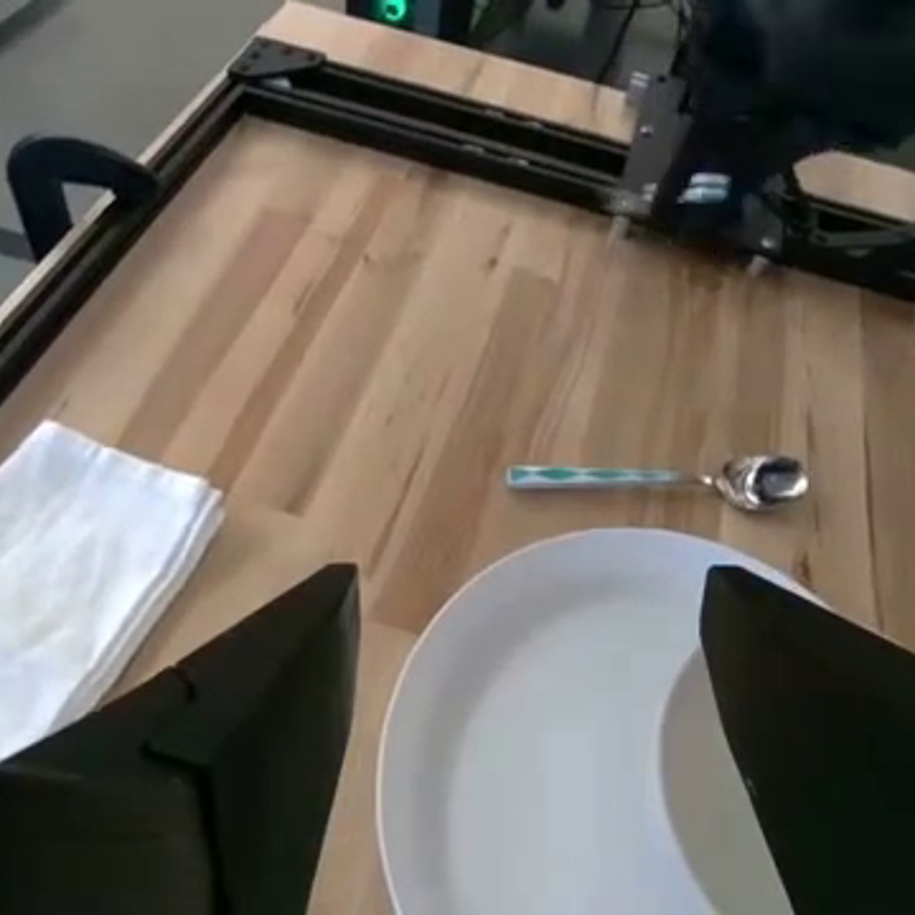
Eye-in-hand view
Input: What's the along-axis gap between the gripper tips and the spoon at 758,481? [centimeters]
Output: Roughly 35.8 cm.
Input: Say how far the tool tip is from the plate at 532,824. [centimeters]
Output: Roughly 29.6 cm.
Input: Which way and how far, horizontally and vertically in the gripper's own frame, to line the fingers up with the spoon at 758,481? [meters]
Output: 0.157 m to the right and 0.120 m down.
